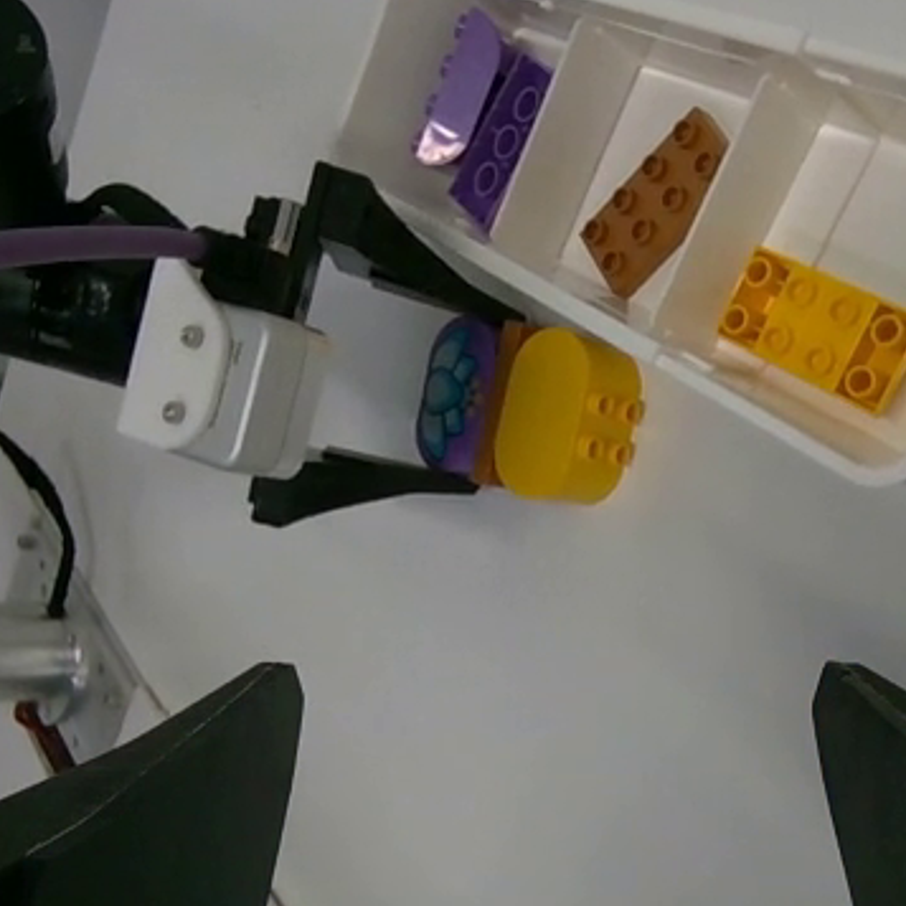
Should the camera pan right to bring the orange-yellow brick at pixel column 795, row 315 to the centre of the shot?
yes
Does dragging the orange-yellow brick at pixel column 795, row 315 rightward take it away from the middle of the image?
yes
